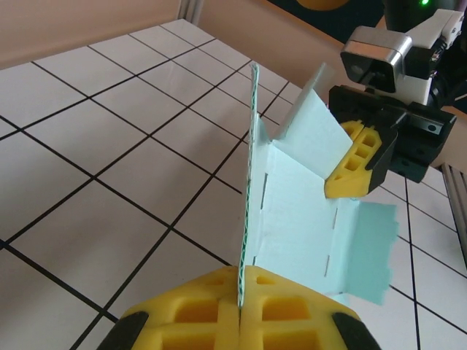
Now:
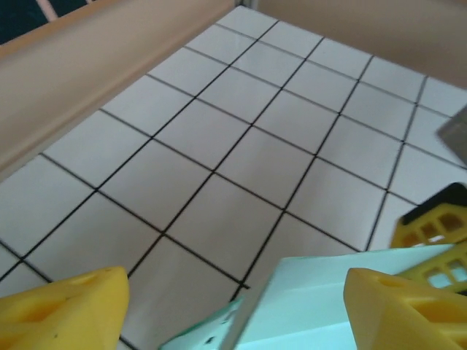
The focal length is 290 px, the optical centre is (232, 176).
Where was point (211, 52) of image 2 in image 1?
[154, 45]
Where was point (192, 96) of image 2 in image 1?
[133, 74]
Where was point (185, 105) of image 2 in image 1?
[126, 79]
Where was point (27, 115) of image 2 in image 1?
out of view
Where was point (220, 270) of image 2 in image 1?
[150, 214]
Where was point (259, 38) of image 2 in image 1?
[198, 46]
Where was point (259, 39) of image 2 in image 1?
[198, 47]
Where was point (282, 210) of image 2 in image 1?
[210, 175]
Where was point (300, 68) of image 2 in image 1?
[231, 76]
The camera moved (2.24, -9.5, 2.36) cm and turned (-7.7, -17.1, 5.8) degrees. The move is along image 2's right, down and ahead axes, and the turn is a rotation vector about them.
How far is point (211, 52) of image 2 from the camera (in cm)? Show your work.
Same point in image 1: (154, 45)
Lens distortion: small
Corrected for the turn = (154, 45) rotated by (7.7, 17.1, -5.8) degrees = (225, 6)
Parallax in y = 6 - 52 = -46 px
Pixels from centre = 6 - 176 = -170 px
Depth = (focal length * move down - pixels from centre * move ahead) / parallax = (290 * (-9.5) - (-170) * 2.36) / (-46) = (-2755 - (-401.2)) / (-46) = -2353.8 / (-46) = 51.2 cm
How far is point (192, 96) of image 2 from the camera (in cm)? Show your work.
Same point in image 1: (133, 74)
Lens distortion: small
Corrected for the turn = (133, 74) rotated by (7.7, 17.1, -5.8) degrees = (209, 42)
Parallax in y = 42 - 96 = -54 px
Pixels from centre = 42 - 176 = -134 px
Depth = (focal length * move down - pixels from centre * move ahead) / parallax = (290 * (-9.5) - (-134) * 2.36) / (-54) = (-2755 - (-316.24)) / (-54) = -2438.76 / (-54) = 45.2 cm
